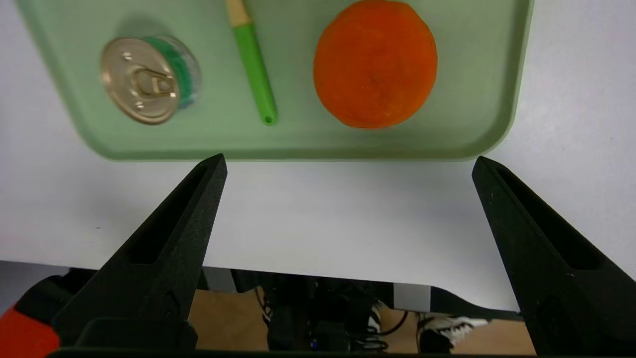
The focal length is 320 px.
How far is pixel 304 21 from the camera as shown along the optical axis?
0.743 ft

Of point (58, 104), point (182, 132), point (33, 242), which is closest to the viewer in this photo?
point (182, 132)

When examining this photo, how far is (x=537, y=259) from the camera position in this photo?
0.263 feet

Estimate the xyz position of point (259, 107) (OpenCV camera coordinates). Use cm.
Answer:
(-4.8, -5.8, 25.3)

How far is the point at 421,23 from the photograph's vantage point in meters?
0.17

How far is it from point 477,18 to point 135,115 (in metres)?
0.26

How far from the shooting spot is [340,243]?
12.48 inches

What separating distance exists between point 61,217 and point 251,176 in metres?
0.28

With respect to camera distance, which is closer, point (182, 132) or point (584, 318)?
point (584, 318)

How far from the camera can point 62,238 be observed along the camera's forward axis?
42.6cm

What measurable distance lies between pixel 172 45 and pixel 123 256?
219 millimetres

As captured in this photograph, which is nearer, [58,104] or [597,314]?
[597,314]

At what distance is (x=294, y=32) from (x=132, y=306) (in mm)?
215

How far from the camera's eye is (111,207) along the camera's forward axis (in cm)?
37.4

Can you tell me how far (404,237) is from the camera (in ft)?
0.97

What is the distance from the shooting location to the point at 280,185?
301 millimetres

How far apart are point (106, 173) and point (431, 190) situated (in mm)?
336

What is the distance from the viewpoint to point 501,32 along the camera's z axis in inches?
7.97

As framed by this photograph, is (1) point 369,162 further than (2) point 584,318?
Yes

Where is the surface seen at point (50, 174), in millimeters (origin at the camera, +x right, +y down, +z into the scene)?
(-314, -7, 371)

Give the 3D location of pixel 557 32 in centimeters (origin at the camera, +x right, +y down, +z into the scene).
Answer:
(14.6, -9.2, 19.7)

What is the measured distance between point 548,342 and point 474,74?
187 mm

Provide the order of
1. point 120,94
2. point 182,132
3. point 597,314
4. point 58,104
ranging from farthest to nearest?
point 58,104
point 182,132
point 120,94
point 597,314
